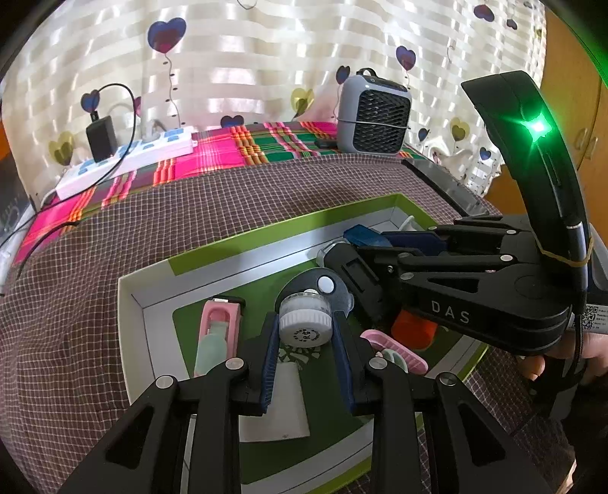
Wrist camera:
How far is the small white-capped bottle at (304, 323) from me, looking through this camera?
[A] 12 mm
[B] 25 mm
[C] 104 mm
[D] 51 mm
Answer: C
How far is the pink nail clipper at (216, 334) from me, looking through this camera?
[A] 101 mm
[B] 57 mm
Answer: A
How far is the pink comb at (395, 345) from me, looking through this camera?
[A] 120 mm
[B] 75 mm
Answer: A
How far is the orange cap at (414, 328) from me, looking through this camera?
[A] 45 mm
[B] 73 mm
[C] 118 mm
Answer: C
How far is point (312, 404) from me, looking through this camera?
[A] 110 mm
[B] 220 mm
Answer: A
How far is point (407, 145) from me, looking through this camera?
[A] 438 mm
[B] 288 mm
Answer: A
